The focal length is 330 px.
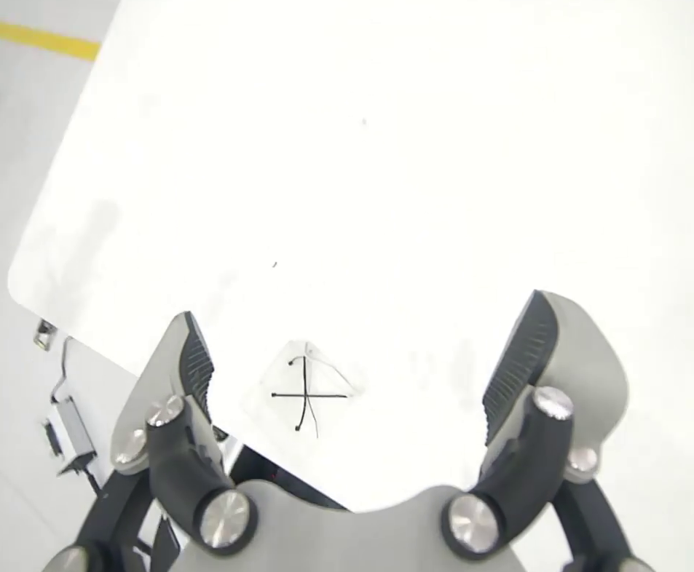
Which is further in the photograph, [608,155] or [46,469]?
[46,469]

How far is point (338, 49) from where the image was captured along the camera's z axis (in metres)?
0.428

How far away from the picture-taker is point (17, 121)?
1.744 meters

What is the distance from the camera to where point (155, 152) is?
496mm

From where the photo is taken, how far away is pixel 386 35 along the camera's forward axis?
40.7 centimetres

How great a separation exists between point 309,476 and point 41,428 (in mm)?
1659

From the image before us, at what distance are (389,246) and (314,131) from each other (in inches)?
7.36

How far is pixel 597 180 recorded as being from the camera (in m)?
0.306

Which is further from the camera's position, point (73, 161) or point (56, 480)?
point (56, 480)

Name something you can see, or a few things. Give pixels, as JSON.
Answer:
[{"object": "zip ties", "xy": [306, 395]}]

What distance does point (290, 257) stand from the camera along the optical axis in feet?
1.318

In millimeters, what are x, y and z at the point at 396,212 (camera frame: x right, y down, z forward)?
(57, -83, 368)

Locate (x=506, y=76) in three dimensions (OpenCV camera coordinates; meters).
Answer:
(0.173, -0.226, 0.351)

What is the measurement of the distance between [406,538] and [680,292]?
0.356m

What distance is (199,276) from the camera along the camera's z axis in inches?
17.30

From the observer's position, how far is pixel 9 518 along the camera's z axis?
4.465 ft

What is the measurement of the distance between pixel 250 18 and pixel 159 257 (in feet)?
1.218

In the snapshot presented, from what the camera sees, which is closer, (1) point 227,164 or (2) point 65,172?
(1) point 227,164
